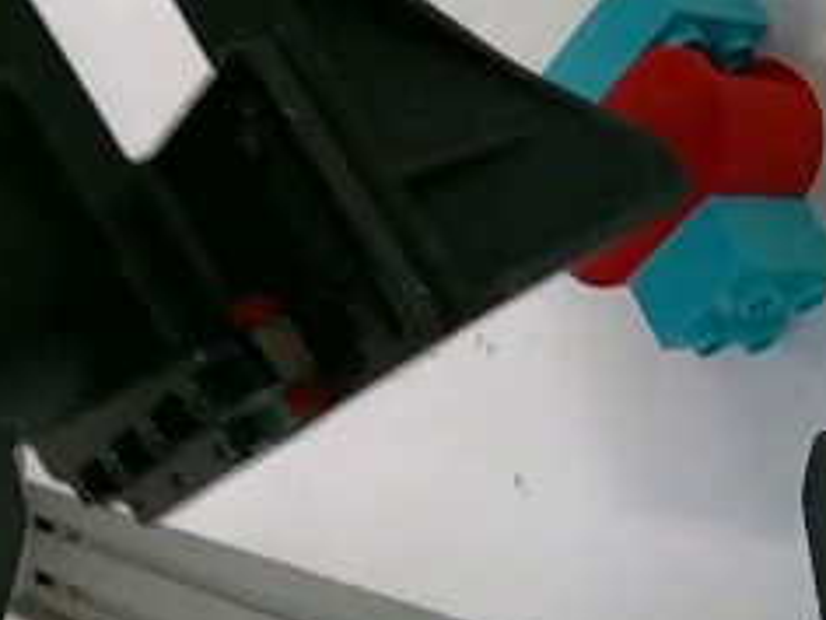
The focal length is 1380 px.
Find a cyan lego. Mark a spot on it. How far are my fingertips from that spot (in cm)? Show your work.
Where the fingertips would meet: at (406, 471), depth ~ 14.9 cm
Cyan lego: at (747, 267), depth ~ 28.4 cm
Forward = object depth - fingertip depth = 28.4 - 14.9 = 13.5 cm
Right of the fingertips ~ 6.5 cm
Down from the fingertips ~ -2.5 cm
Distance = sqrt(forward**2 + right**2 + down**2) = sqrt(13.5**2 + 6.5**2 + (-2.5)**2) = 15.2 cm
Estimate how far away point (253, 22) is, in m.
0.193
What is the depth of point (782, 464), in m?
0.314
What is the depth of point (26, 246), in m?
0.203
